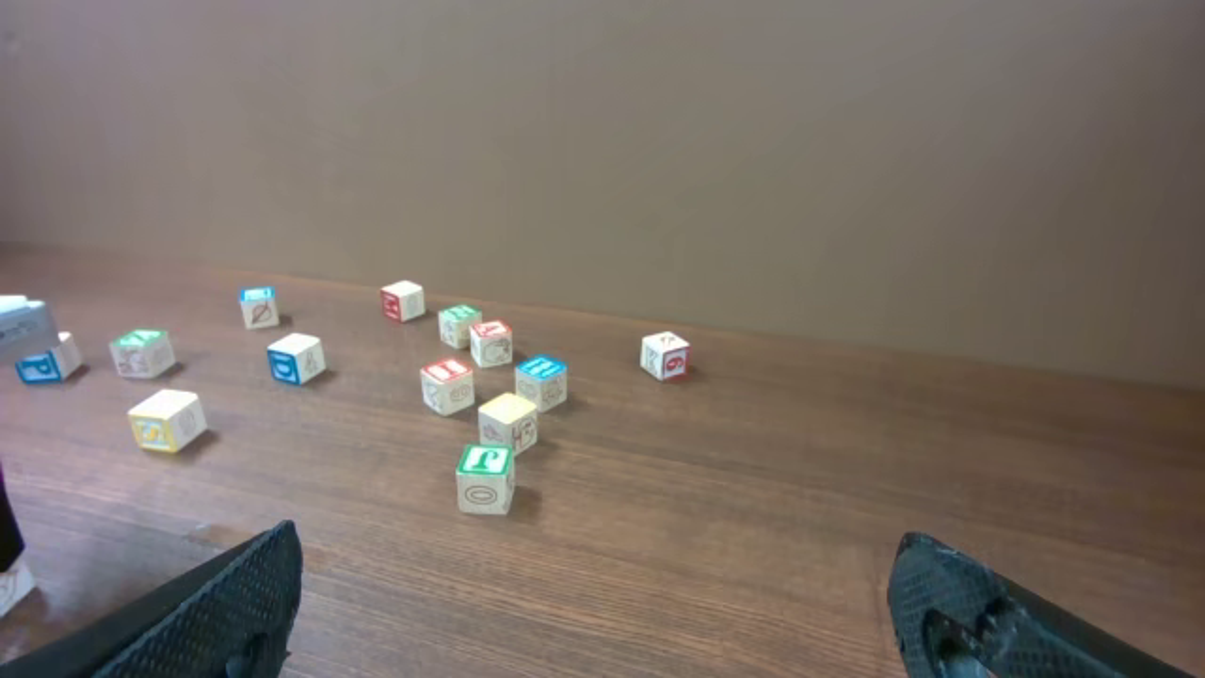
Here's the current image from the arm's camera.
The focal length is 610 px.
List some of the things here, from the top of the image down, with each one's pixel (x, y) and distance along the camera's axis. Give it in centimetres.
1. alphabet block: [401, 300]; 60.4 cm
2. alphabet block: [258, 306]; 58.4 cm
3. alphabet block: [454, 322]; 55.5 cm
4. alphabet block: [490, 341]; 52.8 cm
5. alphabet block: [142, 353]; 49.3 cm
6. alphabet block: [665, 356]; 51.6 cm
7. alphabet block: [294, 358]; 48.7 cm
8. alphabet block: [57, 364]; 48.8 cm
9. alphabet block: [543, 379]; 46.1 cm
10. alphabet block: [447, 385]; 45.7 cm
11. alphabet block: [511, 419]; 40.9 cm
12. alphabet block: [168, 420]; 40.1 cm
13. alphabet block: [484, 473]; 35.6 cm

